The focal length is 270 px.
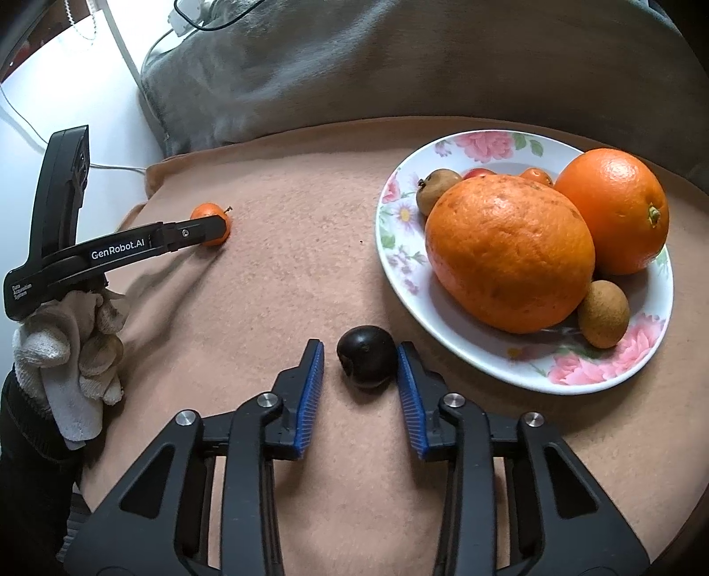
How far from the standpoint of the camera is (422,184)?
0.434 feet

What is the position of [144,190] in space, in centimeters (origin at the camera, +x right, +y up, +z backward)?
(-34.7, 14.6, -32.7)

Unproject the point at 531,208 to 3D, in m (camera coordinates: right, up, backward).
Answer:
(0.056, 0.023, -0.073)

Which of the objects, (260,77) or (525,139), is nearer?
(525,139)

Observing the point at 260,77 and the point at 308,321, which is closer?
the point at 308,321

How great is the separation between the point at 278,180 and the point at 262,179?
0.02 metres

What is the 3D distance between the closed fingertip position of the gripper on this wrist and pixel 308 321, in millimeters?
34

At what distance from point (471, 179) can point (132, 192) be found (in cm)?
46.5

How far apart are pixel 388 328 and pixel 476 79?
7.88 inches

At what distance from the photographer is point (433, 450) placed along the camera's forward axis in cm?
6.4

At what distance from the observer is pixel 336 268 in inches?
6.33

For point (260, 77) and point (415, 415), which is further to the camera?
point (260, 77)

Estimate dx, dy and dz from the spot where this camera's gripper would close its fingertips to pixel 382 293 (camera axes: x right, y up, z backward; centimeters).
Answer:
(1.2, 2.9, -1.4)

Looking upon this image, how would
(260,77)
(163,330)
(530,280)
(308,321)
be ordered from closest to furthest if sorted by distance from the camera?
(530,280)
(308,321)
(163,330)
(260,77)

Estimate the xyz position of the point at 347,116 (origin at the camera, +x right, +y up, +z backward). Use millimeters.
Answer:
(-9, 154, -224)

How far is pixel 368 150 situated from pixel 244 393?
212 mm

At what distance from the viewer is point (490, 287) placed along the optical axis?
8.0 cm

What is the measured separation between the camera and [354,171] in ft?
0.69

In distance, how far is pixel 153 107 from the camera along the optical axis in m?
0.27

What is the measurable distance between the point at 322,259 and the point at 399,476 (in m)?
0.13

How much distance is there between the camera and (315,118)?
236 millimetres

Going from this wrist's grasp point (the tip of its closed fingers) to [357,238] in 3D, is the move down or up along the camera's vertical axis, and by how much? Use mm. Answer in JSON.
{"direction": "up", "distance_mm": 63}

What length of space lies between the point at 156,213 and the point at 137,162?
124 mm

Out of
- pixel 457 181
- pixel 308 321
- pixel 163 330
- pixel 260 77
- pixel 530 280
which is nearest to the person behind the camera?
pixel 530 280

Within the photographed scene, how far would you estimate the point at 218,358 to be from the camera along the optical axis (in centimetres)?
14.4

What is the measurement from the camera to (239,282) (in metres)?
0.17

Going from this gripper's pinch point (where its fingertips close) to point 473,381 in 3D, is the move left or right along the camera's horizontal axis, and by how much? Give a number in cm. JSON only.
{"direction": "right", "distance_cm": 5.0}
